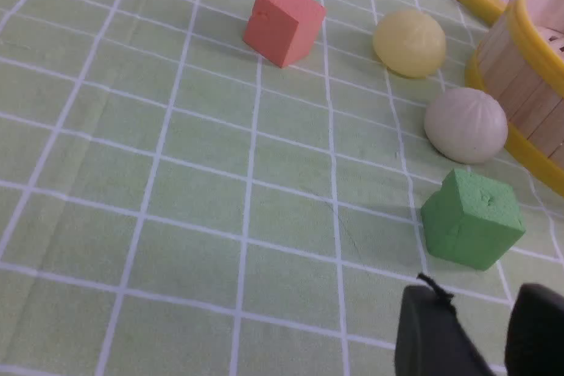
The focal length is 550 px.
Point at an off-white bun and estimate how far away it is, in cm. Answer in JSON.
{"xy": [465, 124], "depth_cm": 33.7}
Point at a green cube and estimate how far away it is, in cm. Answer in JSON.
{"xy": [471, 220], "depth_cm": 26.6}
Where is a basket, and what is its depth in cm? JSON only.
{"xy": [559, 127], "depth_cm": 35.2}
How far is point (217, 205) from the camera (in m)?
0.26
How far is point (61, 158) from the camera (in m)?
0.25
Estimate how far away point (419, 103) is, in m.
0.38
